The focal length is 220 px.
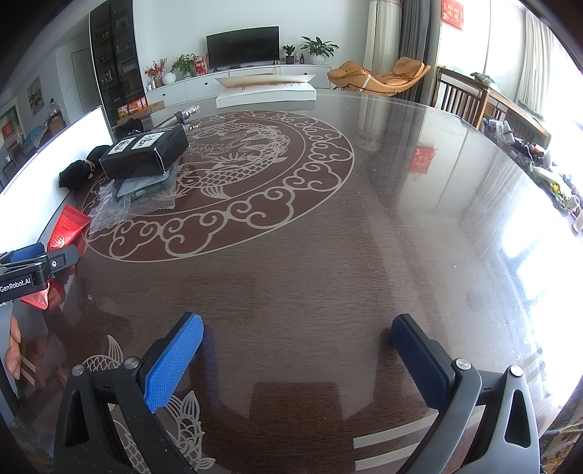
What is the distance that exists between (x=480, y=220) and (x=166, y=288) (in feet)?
0.94

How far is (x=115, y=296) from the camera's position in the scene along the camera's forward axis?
0.12 meters

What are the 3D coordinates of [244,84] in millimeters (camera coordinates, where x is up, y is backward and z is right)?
(387, -409, -117)

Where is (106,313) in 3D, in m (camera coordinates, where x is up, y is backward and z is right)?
(-0.045, -0.113, -0.134)

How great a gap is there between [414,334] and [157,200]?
0.23 metres

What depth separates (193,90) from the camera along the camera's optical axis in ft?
6.82

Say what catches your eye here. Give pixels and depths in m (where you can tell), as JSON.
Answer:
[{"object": "packet", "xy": [69, 226]}, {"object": "table", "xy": [328, 255], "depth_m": 0.145}]

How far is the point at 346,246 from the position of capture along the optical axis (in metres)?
0.15

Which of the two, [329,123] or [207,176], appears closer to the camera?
[207,176]

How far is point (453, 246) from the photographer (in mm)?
150

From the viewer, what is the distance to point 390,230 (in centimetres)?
15.9

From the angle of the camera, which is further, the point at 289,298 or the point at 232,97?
the point at 232,97

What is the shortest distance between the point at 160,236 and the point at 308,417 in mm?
162

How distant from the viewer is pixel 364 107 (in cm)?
37.5

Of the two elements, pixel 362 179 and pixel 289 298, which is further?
pixel 362 179

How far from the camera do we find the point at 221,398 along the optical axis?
0.296 ft

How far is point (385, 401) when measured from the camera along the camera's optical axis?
3.45 inches

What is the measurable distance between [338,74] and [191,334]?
224.2 cm
